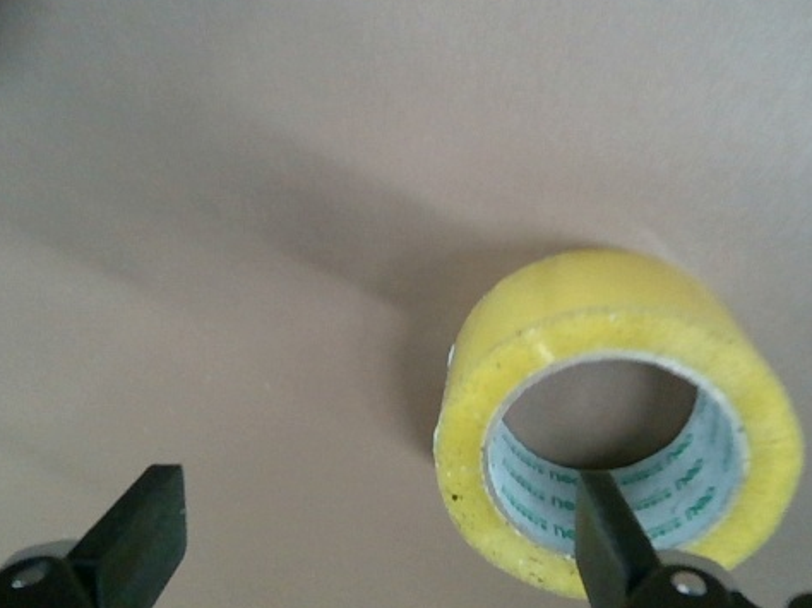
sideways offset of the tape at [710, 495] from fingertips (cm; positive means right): 10.3
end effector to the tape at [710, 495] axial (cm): 4.8
